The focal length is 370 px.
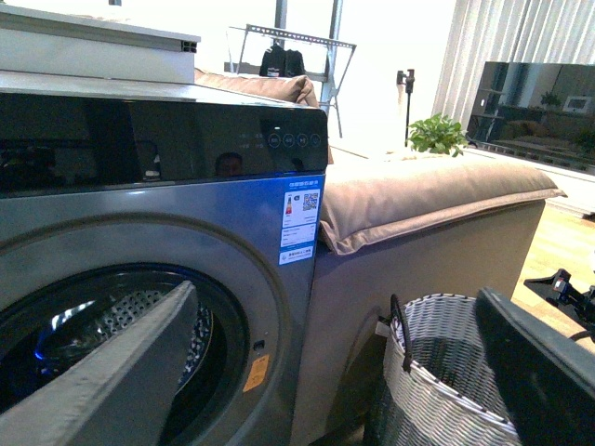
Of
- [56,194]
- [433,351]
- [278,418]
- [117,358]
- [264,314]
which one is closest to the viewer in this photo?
[117,358]

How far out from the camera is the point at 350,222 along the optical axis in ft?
2.044

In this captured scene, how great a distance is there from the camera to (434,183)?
0.792 meters

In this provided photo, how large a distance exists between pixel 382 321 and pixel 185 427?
0.421m

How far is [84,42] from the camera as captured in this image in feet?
2.415

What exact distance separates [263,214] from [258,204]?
1.6 centimetres

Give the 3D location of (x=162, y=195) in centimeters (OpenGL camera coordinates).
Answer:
(-14.3, 3.4, -39.3)

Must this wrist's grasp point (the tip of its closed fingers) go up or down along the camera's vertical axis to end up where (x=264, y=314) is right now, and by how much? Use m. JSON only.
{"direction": "down", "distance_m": 0.113}

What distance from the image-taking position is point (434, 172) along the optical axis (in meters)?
0.817

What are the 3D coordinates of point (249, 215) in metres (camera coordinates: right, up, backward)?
(-0.060, 0.016, -0.470)

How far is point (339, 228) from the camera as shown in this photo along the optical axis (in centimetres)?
60.3

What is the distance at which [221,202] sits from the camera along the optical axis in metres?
0.438

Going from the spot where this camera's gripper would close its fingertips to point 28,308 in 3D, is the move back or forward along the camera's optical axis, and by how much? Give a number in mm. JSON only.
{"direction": "forward", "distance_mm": 265}

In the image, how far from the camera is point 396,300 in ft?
2.339

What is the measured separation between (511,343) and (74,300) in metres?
0.421

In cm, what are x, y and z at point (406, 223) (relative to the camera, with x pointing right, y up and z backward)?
(20.9, 0.9, -70.9)

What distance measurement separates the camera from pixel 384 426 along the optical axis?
2.515 ft

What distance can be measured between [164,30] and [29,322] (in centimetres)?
68.9

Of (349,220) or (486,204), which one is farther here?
(486,204)

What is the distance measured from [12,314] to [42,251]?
0.074 meters

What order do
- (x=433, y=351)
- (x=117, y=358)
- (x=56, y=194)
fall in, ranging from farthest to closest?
(x=433, y=351), (x=56, y=194), (x=117, y=358)

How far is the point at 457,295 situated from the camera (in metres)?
0.986

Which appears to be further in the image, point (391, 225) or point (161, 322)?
point (391, 225)

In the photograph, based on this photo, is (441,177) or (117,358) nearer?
(117,358)

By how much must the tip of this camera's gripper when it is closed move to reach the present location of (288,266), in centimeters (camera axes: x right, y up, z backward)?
(-2.3, -3.8, -44.1)

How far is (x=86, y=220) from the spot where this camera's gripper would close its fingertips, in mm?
337

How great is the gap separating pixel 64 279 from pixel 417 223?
1.935ft
